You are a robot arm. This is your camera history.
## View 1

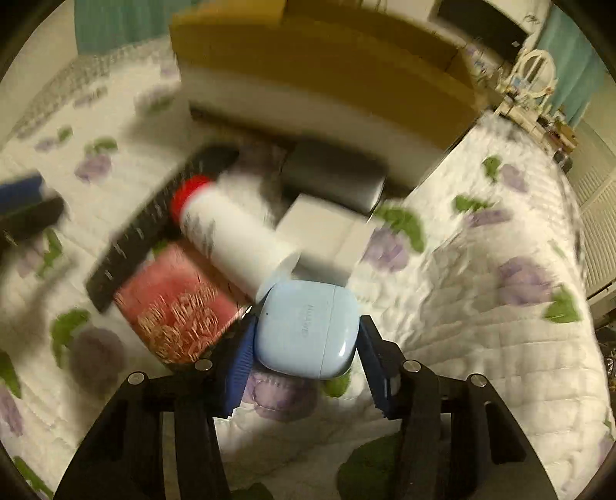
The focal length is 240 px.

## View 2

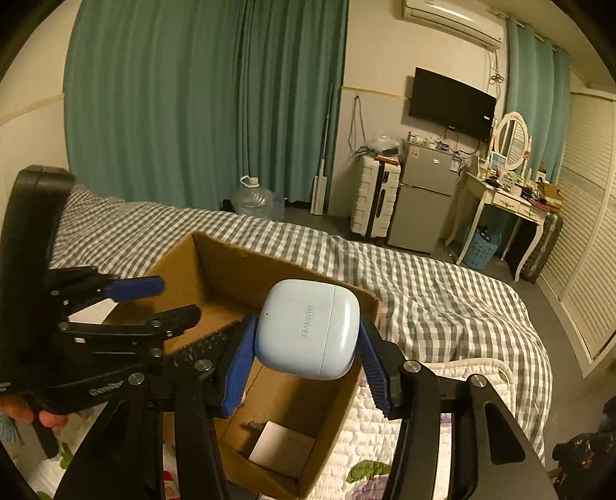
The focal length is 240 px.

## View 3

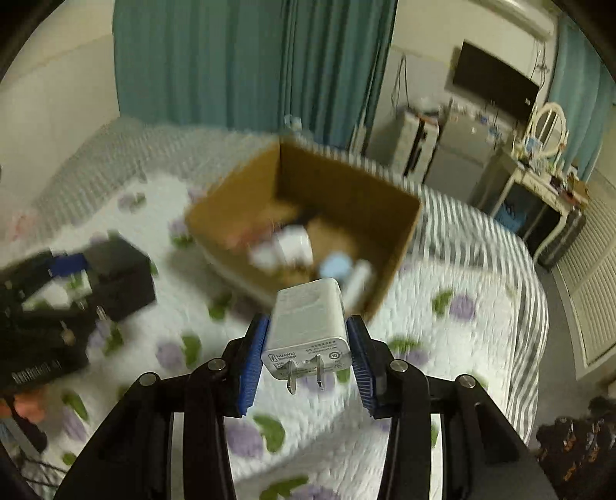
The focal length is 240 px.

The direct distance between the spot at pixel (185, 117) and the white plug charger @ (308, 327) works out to 149.9 centimeters.
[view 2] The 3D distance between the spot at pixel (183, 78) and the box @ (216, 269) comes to 156.4 centimeters.
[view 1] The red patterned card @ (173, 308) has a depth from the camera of 11.3 centimeters.
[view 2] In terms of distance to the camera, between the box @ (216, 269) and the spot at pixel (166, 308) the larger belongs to the box @ (216, 269).
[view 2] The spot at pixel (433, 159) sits 135.7 centimeters from the camera.
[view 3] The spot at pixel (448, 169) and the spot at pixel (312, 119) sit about 132.5 centimeters from each other.
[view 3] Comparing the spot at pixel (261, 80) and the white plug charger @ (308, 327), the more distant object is the spot at pixel (261, 80).
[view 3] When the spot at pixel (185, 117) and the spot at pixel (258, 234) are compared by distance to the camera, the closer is the spot at pixel (258, 234).
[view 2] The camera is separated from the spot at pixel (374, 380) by 7.7 centimeters.
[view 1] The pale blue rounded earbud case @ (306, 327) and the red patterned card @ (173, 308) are 7.4 centimeters apart.
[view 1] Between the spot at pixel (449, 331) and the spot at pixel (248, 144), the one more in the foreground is the spot at pixel (449, 331).
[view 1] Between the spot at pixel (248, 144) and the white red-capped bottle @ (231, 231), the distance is 11.3 centimeters.
